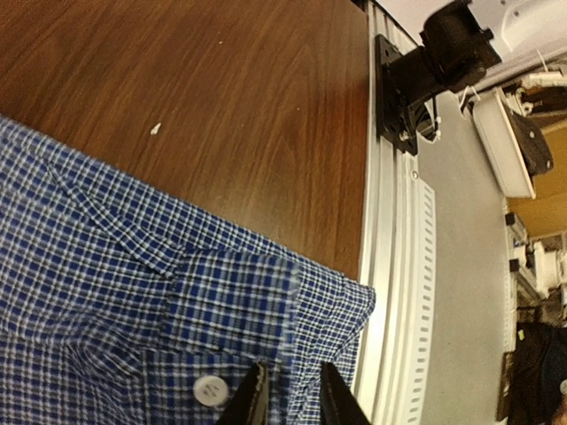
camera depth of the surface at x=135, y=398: 4.5 in.
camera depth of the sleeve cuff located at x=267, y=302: 5.1 in.
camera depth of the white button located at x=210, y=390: 4.4 in.
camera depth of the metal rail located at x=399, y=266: 10.8 in.
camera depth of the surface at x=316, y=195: 9.1 in.
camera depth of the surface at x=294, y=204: 8.5 in.
